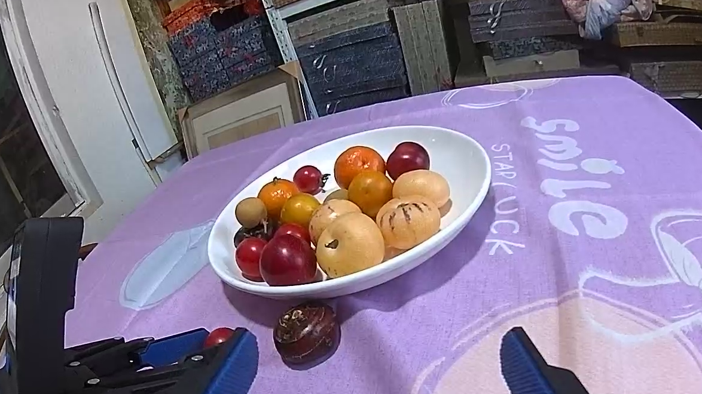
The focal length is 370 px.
Prompt: Would the orange at (352,161) need a longer hook than the dark brown fruit at (309,331) to pull it in to the camera?
Response: yes

Prompt: Suppose the wrist-camera picture is spun 180 degrees. Of the orange at (352,161) or the dark brown fruit at (309,331), which ends up closer to the image's bottom?
Response: the orange

Prompt: If the items were numbered upward starting from the bottom of the picture, which of the dark brown fruit at (309,331) or the orange at (352,161) gets the smaller number?
Response: the dark brown fruit

Prompt: Moving straight at a fixed speed, which of the dark brown fruit at (309,331) or the orange at (352,161) would take the camera more seconds to touch?
Response: the orange

